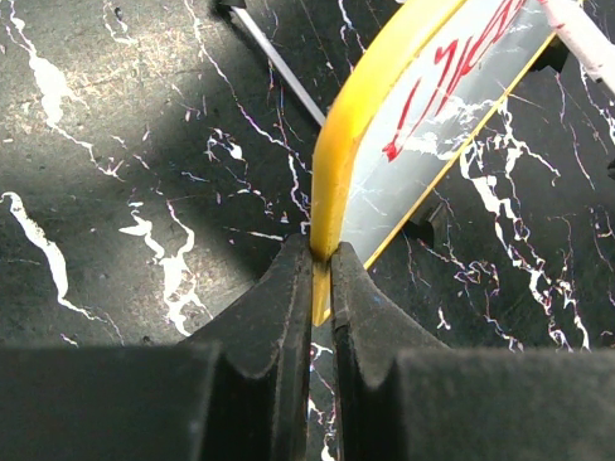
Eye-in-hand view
If a sideways scanning beam hits the marker @ <608, 67> after the thin metal rod @ <240, 13>, is it travelling toward the right or left?
Right.
Which way would a fan aimed from the marker @ <608, 67> at the thin metal rod @ <240, 13> push the air, right or left as seen by the camera?
Left.
Does the thin metal rod @ <240, 13> fail to be farther from the lens than the marker @ <608, 67>?
No.
If someone wrongly assumed the marker @ <608, 67> and the thin metal rod @ <240, 13> were equally far from the camera, would they overestimate or underestimate how big the marker @ <608, 67> is compared with the thin metal rod @ <240, 13>?
Overestimate.
